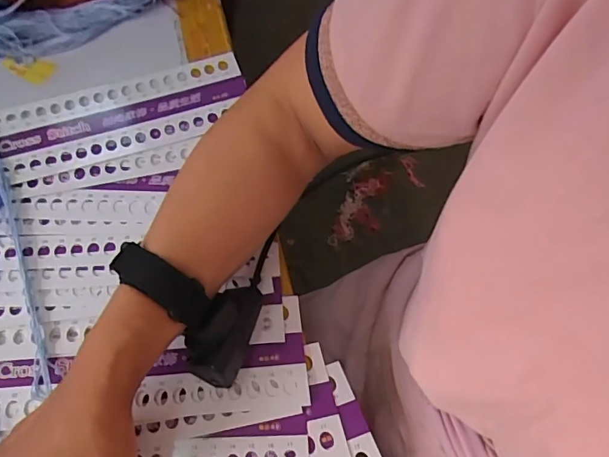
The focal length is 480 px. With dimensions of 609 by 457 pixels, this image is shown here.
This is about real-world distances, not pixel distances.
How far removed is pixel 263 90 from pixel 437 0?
0.408ft

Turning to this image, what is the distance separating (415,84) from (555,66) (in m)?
0.069

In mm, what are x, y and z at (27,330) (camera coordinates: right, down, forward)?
(-213, 78, 338)

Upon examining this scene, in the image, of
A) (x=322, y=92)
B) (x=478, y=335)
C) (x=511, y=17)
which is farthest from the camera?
(x=322, y=92)

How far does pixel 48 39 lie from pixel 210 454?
0.426 meters

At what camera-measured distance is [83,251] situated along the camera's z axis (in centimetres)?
37.4

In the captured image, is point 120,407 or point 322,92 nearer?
point 120,407

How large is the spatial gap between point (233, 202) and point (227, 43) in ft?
0.849

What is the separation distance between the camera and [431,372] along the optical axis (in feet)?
0.892

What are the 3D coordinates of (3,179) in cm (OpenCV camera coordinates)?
(-26.3, -4.1, 39.6)

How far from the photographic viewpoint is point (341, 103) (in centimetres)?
27.9

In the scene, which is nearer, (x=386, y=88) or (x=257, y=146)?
(x=386, y=88)

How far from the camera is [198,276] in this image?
291mm

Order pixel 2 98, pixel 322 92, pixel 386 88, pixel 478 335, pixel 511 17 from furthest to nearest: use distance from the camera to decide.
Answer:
pixel 2 98 > pixel 322 92 > pixel 386 88 > pixel 478 335 > pixel 511 17

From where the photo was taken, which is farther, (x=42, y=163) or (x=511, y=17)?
(x=42, y=163)

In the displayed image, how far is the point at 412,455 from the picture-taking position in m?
0.344

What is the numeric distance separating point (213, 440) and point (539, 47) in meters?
0.291

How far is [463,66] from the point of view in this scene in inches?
9.17

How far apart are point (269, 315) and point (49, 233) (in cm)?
19.6

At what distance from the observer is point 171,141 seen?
16.90 inches

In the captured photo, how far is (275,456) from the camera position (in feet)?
1.035

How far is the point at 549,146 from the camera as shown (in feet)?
0.661

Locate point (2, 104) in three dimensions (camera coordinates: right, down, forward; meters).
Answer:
(-0.286, -0.114, 0.437)
